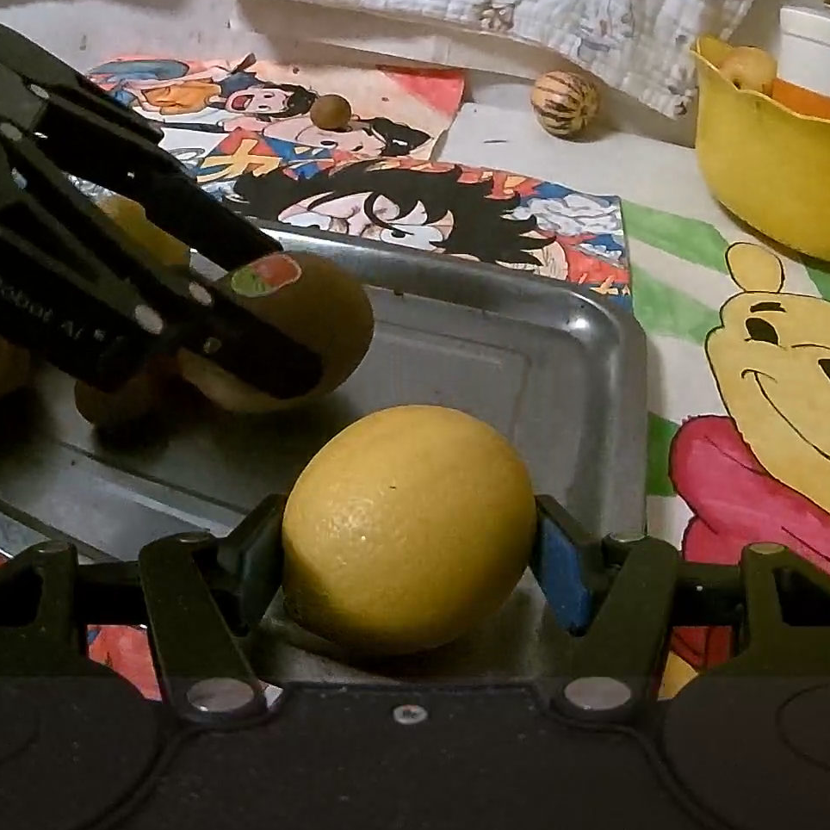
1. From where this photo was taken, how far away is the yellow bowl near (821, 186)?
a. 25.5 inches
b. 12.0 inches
b
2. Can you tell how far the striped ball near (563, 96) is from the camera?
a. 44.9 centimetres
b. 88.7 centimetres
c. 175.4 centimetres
a
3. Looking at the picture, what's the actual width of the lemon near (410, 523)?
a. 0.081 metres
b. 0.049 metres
b
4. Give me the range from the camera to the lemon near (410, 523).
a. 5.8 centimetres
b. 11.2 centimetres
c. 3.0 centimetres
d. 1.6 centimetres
b
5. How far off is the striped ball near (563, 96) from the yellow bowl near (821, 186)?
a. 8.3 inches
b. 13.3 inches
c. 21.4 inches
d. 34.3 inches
a
